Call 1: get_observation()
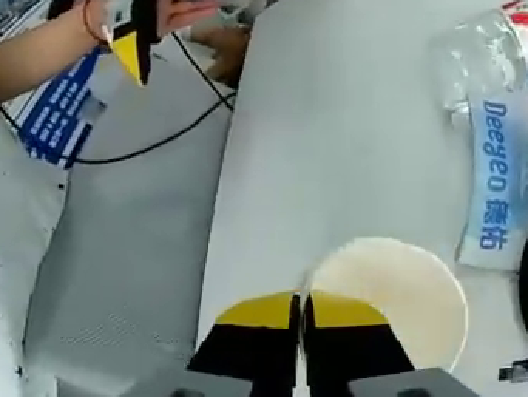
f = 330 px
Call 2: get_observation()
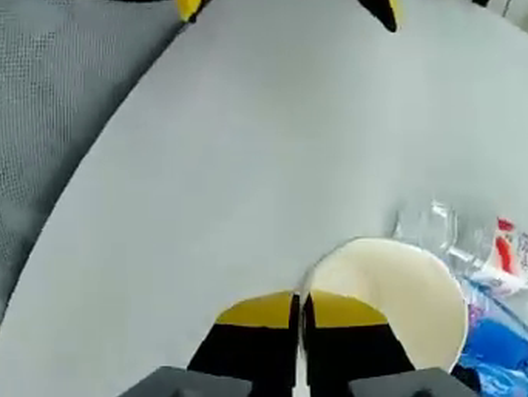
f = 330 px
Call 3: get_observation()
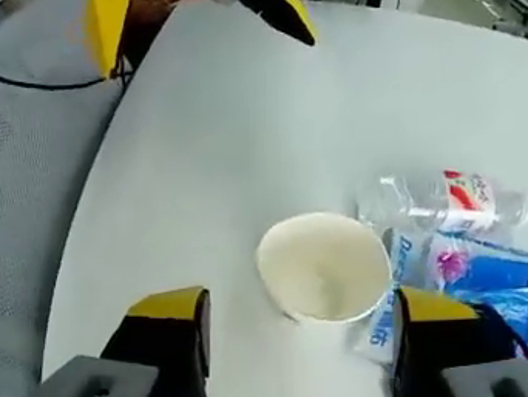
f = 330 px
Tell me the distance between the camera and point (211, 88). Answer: Roughly 37.6cm
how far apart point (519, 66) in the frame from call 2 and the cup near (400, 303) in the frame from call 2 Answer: Roughly 47.1cm
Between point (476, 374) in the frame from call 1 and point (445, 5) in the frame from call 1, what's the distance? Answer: Roughly 32.0cm
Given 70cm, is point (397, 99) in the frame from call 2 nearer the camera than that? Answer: Yes
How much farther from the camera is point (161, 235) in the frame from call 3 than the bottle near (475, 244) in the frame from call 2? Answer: 7.7cm
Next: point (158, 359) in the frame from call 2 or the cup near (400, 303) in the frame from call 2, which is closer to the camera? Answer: The cup near (400, 303) in the frame from call 2
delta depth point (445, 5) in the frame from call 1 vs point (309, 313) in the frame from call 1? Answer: Roughly 14.5cm
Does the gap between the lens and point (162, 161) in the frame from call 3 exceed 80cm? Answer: No
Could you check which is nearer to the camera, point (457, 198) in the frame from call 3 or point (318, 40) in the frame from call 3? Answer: Point (457, 198) in the frame from call 3
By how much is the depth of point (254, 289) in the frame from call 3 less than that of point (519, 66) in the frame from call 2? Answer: 10.3cm
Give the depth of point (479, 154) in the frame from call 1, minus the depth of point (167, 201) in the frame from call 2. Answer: -9.7cm
